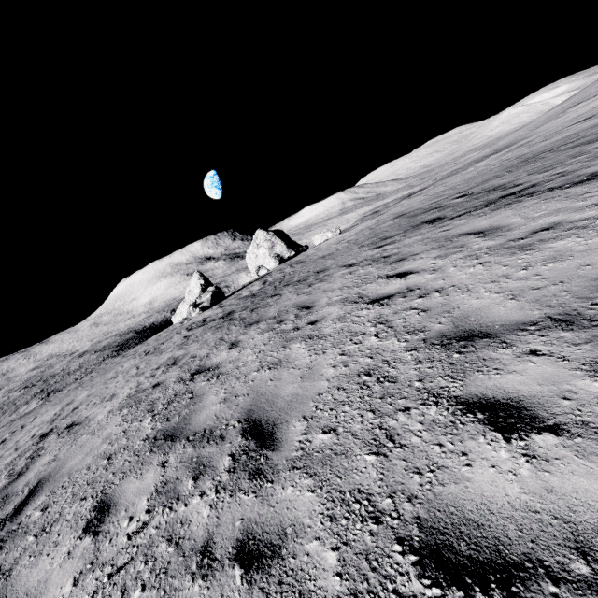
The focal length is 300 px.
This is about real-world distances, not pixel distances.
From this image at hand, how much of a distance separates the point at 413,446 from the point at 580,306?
2.13m

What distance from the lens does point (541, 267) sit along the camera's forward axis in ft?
12.3

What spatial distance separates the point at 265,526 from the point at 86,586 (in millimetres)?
1665

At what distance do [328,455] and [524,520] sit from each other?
1394 millimetres

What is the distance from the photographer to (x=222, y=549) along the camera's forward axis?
2199 millimetres

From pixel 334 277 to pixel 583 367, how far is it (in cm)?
679

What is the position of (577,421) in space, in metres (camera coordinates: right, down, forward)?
(1.75, 0.77, 1.88)

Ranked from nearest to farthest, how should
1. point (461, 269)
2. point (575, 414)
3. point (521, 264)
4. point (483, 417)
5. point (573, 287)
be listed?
point (575, 414), point (483, 417), point (573, 287), point (521, 264), point (461, 269)

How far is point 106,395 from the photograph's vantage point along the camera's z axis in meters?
8.91

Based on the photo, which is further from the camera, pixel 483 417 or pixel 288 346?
pixel 288 346

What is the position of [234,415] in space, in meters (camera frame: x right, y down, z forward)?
(-0.85, 1.55, 3.99)

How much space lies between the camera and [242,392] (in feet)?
14.8

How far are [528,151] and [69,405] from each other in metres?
22.2

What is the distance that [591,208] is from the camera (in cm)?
467

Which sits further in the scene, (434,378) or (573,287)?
(573,287)

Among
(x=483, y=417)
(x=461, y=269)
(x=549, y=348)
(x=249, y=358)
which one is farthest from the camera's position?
(x=249, y=358)

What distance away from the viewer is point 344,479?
2.29 m

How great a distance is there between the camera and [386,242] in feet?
33.3

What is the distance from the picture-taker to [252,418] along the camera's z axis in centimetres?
372

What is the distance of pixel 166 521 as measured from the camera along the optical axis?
2727mm

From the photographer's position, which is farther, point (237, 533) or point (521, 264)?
point (521, 264)

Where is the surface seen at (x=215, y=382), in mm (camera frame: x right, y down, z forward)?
(-1522, 1522, 5441)

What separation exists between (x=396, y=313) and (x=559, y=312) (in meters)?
1.94
